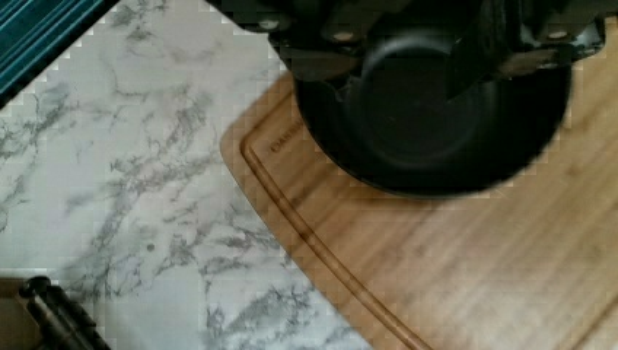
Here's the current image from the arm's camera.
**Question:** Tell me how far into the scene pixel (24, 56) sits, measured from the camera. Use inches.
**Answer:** ~16.5 inches

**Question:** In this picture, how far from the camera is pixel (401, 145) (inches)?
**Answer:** ~13.1 inches

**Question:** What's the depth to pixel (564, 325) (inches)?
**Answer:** ~11.6 inches

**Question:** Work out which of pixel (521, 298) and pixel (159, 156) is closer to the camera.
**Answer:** pixel (521, 298)

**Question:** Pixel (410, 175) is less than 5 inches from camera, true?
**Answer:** no

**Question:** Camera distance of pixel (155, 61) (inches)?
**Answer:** ~16.1 inches

